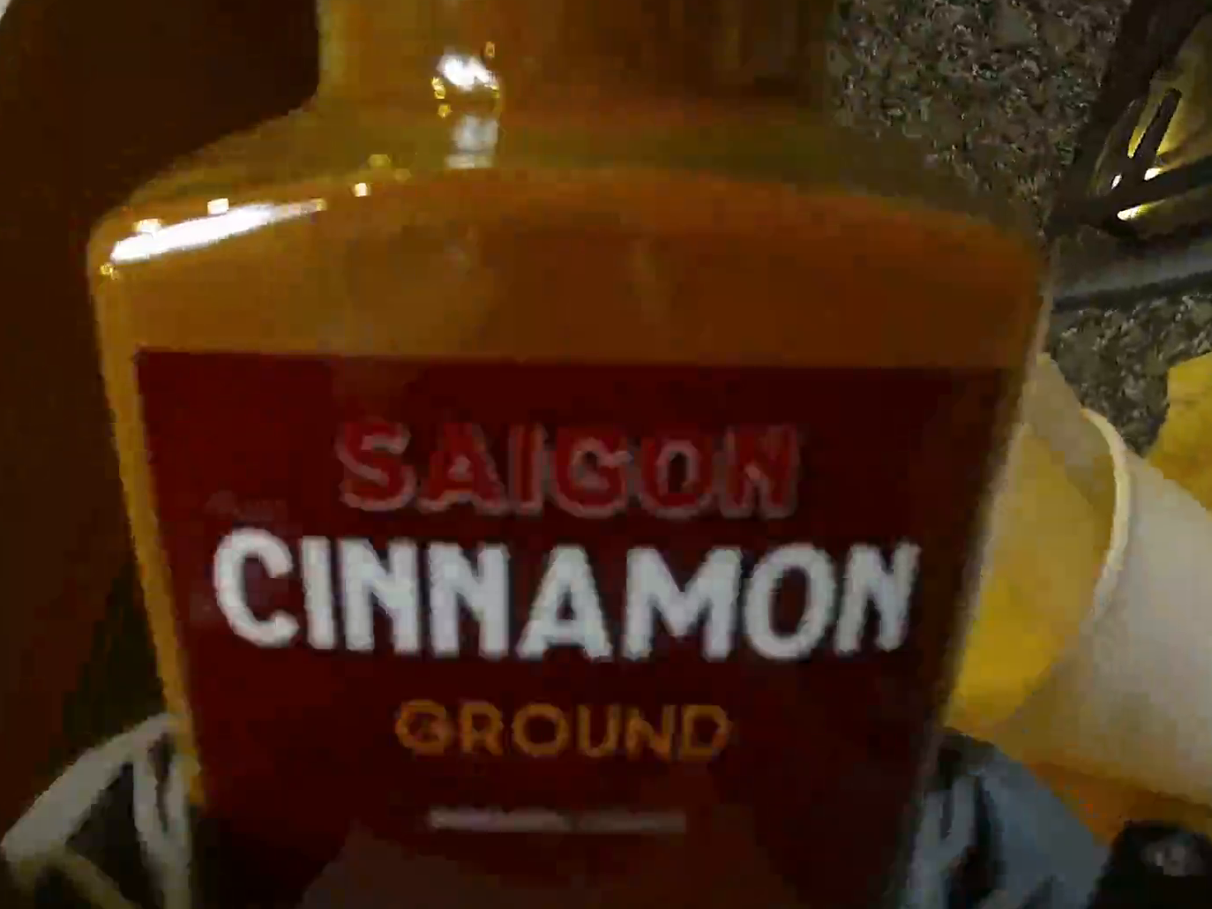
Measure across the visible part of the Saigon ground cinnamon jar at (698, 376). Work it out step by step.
True size: about 7.4 cm
Endpoints: (125, 481), (1044, 313)
Size in pixels = sqrt((1044 - 125)^2 + (481 - 313)^2) = 934 px
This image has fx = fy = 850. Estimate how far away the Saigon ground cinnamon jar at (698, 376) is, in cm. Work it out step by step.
Distance from the camera = focal length * true size / size in pixels = 850 * 7.4 / 934 = 6.7 cm
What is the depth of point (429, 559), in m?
0.067
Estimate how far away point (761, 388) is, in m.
0.062
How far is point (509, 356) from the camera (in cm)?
6.1
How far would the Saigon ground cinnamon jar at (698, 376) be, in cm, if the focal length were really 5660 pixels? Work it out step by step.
Distance from the camera = focal length * true size / size in pixels = 5660 * 7.4 / 934 = 44.8 cm
